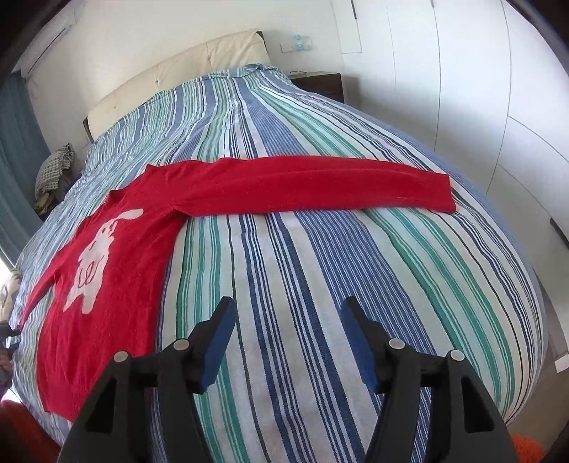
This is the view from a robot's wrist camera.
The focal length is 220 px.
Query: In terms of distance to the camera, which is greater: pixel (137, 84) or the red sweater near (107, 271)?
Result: Pixel (137, 84).
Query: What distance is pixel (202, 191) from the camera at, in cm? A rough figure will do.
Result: About 28 cm.
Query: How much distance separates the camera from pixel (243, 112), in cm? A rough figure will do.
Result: About 58 cm.
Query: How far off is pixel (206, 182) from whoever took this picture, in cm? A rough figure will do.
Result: About 30 cm.
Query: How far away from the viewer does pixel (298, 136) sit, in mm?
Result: About 330 mm.
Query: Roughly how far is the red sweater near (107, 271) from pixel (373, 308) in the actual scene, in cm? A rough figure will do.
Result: About 32 cm.
